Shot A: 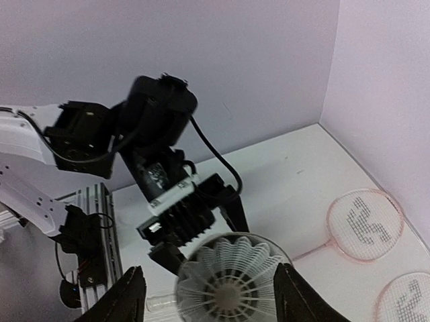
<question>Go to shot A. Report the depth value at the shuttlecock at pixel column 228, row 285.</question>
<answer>Approximately 11.5 centimeters.</answer>
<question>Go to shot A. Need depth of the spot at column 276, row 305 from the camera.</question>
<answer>About 8.7 centimeters.</answer>
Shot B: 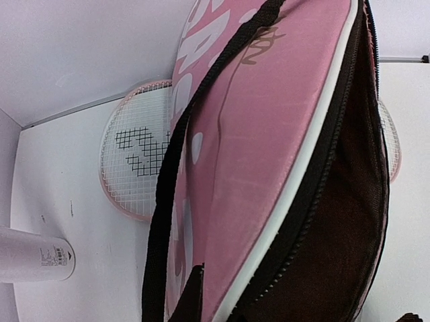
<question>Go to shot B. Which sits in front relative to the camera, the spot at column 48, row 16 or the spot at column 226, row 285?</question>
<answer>It looks like the spot at column 226, row 285 is nearer.</answer>
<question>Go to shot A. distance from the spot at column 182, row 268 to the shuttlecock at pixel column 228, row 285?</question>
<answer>2.9 centimeters</answer>
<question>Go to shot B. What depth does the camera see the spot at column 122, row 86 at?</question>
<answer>The depth is 39.1 centimeters.</answer>
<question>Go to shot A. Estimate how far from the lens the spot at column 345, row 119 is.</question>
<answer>Depth: 63.0 centimeters.</answer>
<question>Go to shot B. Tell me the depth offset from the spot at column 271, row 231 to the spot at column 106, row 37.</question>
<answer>Around 22.9 centimeters deeper.</answer>
